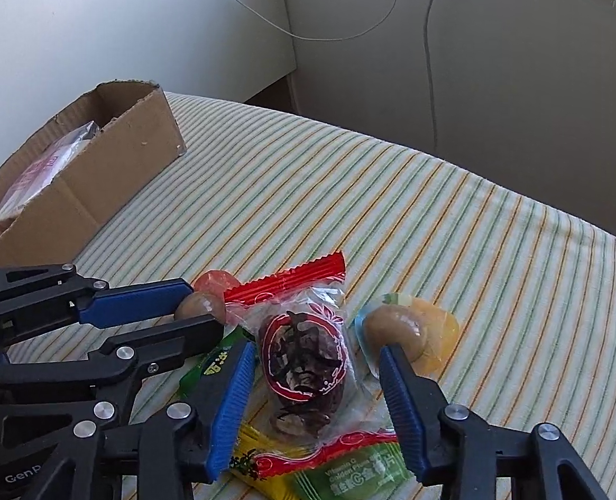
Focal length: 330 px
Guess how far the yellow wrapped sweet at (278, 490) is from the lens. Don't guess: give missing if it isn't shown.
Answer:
It's 0.102 m away.
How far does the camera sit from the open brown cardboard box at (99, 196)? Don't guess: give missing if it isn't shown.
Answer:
About 0.197 m.
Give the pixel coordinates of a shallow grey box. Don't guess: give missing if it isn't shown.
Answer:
missing
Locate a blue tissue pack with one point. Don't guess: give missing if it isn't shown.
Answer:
missing
